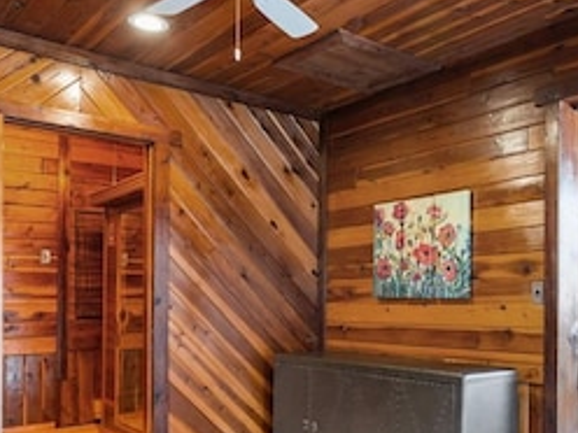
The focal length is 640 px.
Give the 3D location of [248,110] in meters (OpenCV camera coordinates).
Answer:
(-0.23, -0.70, 4.61)

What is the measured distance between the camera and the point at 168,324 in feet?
13.6

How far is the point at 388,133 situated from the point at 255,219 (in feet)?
3.56

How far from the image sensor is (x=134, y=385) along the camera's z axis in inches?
211

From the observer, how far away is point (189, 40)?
12.3 ft

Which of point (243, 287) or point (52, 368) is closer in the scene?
point (243, 287)

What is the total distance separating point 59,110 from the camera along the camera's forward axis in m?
3.97

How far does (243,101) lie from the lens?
15.0ft

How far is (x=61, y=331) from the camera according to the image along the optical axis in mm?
6332

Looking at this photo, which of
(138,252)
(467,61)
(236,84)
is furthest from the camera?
(138,252)

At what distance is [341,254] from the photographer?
4610 millimetres

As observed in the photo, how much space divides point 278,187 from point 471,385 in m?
2.22

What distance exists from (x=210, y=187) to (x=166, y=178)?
0.97 feet

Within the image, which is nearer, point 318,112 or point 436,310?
point 436,310

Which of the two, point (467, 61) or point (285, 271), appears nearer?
point (467, 61)

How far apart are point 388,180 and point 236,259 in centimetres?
115

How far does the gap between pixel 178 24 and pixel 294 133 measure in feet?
4.81

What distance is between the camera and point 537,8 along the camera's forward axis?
303cm

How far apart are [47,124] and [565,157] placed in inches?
113

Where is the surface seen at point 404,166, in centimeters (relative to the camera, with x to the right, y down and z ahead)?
(77, -32, 413)

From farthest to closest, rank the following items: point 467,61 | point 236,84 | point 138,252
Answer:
point 138,252
point 236,84
point 467,61

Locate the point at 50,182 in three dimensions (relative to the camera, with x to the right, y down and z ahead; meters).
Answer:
(-2.11, -0.26, 6.52)

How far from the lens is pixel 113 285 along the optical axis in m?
5.83
